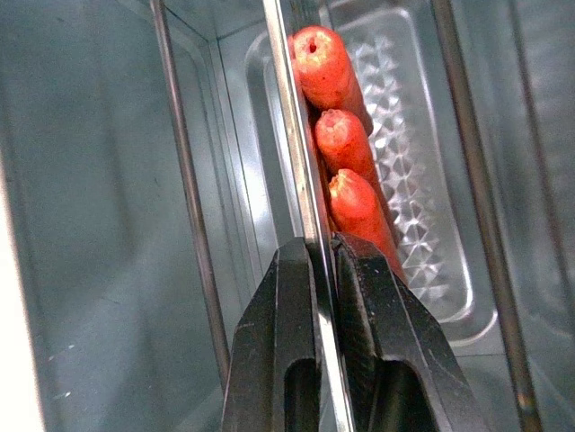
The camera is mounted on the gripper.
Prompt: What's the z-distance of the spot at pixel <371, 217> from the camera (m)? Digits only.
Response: 0.107

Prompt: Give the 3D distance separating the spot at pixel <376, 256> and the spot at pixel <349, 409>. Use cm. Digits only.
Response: 3.7

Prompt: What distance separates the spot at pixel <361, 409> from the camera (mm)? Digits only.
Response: 68

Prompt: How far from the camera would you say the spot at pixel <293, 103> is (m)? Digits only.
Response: 0.095

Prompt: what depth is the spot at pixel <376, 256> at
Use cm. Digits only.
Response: 7.7

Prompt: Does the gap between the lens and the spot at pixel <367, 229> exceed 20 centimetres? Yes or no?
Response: no

